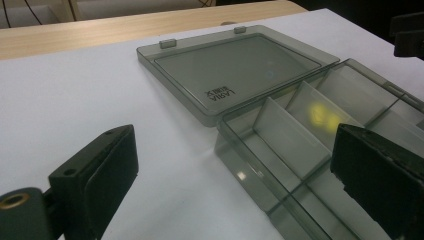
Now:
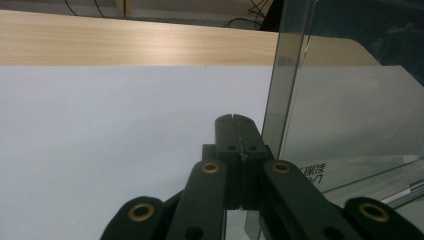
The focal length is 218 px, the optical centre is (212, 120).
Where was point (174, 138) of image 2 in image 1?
[144, 84]
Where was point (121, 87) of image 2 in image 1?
[92, 60]
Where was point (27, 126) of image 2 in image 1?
[24, 95]
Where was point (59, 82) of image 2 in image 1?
[40, 65]
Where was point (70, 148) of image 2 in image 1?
[63, 103]
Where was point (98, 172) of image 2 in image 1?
[90, 113]
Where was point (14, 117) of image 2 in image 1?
[12, 92]
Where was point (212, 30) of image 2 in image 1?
[161, 14]
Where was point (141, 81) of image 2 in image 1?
[108, 53]
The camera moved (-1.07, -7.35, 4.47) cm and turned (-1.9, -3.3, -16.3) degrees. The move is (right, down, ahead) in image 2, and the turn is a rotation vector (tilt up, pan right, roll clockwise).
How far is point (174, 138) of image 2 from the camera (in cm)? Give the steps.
Same point in image 1: (144, 84)
Lens distortion: small
Corrected for the turn = (144, 84) rotated by (1.9, 3.3, 16.3) degrees = (171, 61)
Parallax in y = 61 - 138 = -77 px
Pixels from centre = 61 - 120 = -59 px
Depth = (focal length · move down - pixels from centre · move ahead) / parallax = (218 · (-7.35) - (-59) · 4.47) / (-77) = (-1602.3 - (-263.73)) / (-77) = -1338.57 / (-77) = 17.4 cm
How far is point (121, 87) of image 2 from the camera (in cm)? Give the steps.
Same point in image 1: (92, 60)
Lens distortion: small
Corrected for the turn = (92, 60) rotated by (1.9, 3.3, 16.3) degrees = (128, 25)
Parallax in y = 25 - 87 = -62 px
Pixels from centre = 25 - 120 = -95 px
Depth = (focal length · move down - pixels from centre · move ahead) / parallax = (218 · (-7.35) - (-95) · 4.47) / (-62) = (-1602.3 - (-424.65)) / (-62) = -1177.65 / (-62) = 19.0 cm
